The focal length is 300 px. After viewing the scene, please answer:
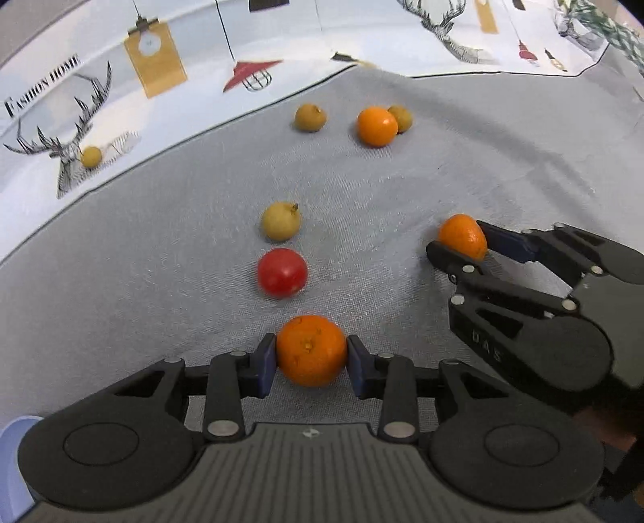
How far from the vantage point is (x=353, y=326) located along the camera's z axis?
174 mm

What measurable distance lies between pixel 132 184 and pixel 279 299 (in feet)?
0.612

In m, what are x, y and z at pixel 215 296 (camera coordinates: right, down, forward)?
(-0.064, 0.018, 0.186)

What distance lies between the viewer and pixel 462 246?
0.173 meters

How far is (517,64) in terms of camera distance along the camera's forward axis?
1.240ft

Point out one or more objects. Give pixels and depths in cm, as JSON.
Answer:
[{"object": "printed cloth", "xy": [182, 100], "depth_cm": 29.0}, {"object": "grey cloth", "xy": [160, 281], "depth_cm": 19.1}, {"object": "yellow-green fruit", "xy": [280, 220], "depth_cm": 19.1}, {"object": "orange", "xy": [463, 235], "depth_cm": 17.3}, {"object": "red tomato", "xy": [282, 273], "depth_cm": 17.2}]

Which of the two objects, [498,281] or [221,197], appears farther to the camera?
[221,197]

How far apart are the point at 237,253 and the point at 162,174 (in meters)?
0.122

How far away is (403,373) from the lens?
0.087 meters

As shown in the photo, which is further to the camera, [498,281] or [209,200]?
[209,200]

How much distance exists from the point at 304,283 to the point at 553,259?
6.22 inches

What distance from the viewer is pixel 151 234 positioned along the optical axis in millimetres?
209

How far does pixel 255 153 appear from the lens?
24.3 centimetres

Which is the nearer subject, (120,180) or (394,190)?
(394,190)

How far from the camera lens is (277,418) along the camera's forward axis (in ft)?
0.495

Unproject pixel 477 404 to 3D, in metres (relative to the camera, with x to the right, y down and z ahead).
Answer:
(0.043, 0.036, 0.064)

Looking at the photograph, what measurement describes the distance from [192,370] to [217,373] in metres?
0.016

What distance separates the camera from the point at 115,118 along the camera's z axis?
283 millimetres
